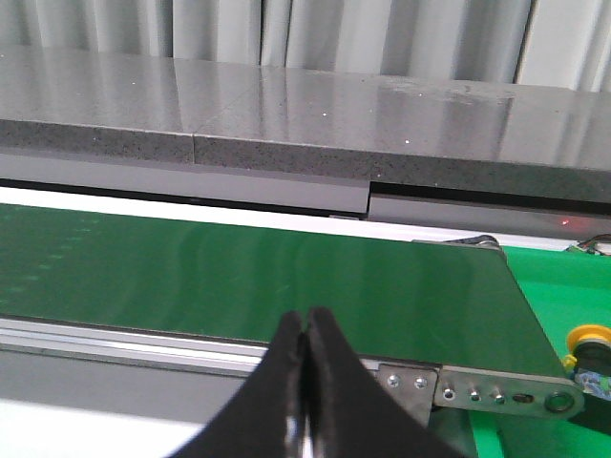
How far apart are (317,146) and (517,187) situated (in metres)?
0.241

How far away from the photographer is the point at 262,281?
0.344m

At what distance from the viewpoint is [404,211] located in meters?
0.602

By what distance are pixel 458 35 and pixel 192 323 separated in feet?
3.303

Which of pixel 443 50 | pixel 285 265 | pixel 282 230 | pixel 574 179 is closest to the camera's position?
pixel 285 265

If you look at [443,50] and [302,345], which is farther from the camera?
[443,50]

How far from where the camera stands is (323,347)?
0.302ft

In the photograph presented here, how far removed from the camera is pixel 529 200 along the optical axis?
581 mm

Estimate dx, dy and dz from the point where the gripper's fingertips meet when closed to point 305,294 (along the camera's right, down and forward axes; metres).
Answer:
(-0.001, 0.022, 0.214)

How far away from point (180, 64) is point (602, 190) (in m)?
0.852

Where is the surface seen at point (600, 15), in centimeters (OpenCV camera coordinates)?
(64.6, -43.8, 102.2)

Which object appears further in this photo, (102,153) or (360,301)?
(102,153)

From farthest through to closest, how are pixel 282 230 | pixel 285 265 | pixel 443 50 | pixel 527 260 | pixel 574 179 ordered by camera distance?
pixel 443 50
pixel 574 179
pixel 527 260
pixel 282 230
pixel 285 265

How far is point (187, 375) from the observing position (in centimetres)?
35.0

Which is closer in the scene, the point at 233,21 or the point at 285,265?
the point at 285,265

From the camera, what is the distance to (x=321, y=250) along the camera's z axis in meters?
0.388

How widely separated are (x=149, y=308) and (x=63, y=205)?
35.0 centimetres

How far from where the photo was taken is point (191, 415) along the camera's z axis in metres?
0.321

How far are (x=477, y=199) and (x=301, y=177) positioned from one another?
0.222 metres

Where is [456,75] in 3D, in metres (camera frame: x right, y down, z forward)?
(0.367, -0.338, 1.125)

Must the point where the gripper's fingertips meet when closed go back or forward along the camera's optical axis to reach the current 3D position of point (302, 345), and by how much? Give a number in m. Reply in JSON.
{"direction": "back", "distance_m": 0.023}

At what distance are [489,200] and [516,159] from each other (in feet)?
0.194

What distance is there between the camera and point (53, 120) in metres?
0.585

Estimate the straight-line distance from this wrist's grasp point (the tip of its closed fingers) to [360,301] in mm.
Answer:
216

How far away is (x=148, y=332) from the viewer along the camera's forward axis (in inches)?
11.35

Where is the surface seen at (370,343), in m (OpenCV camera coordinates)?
(0.042, 0.077, 0.289)

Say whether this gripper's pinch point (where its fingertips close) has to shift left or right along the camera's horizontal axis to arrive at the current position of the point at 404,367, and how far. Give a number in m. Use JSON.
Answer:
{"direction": "right", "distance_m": 0.057}
